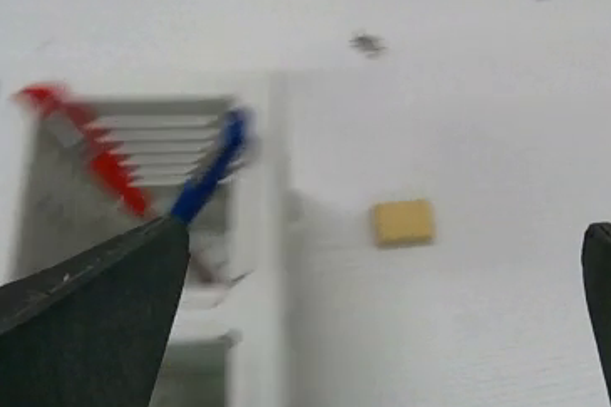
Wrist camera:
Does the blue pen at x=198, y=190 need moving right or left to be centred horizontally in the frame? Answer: Right
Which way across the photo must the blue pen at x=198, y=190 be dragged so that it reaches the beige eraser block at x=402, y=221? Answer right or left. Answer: Right
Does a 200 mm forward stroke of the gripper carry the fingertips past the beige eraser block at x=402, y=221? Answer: Yep
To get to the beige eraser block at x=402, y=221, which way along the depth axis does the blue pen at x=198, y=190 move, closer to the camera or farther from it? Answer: Farther
